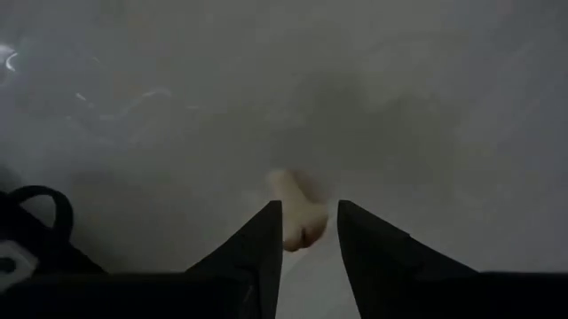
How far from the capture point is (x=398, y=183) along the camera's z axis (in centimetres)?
15.0

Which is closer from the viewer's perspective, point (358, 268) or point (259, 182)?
point (358, 268)

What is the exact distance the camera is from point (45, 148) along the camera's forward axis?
0.562 feet

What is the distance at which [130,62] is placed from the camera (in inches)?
6.04

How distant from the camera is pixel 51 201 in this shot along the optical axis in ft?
0.570

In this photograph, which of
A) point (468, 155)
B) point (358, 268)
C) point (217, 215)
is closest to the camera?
point (358, 268)

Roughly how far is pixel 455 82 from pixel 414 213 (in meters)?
0.069

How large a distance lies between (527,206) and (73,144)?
0.253 m

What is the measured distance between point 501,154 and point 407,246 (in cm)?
10.9

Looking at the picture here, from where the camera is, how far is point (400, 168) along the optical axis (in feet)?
0.487

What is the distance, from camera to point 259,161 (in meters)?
0.157

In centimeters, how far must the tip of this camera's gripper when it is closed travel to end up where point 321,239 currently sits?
6.0

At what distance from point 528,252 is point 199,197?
0.594ft

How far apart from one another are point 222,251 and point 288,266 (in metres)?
0.113

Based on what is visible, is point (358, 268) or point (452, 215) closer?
point (358, 268)

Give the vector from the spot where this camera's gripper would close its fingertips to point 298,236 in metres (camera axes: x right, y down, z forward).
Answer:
(-0.003, 0.022, 0.048)

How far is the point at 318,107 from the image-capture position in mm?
147

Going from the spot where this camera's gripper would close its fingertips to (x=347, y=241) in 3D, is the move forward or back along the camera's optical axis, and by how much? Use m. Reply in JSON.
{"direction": "back", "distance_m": 0.021}

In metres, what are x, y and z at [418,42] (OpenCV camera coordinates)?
(0.063, -0.057, 0.135)

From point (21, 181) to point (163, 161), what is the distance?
3.76 inches

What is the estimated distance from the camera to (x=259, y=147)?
0.155 m

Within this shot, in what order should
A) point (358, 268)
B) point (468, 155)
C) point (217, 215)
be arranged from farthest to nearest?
point (217, 215)
point (468, 155)
point (358, 268)

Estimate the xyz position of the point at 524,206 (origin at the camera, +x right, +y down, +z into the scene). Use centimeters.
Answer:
(12.2, 2.3, 14.5)

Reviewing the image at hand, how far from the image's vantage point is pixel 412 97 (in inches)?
5.53

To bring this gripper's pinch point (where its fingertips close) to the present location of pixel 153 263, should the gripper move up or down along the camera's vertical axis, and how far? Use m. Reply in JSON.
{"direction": "down", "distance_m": 0.045}

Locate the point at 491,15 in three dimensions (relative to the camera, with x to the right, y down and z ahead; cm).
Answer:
(9.3, -6.6, 12.9)
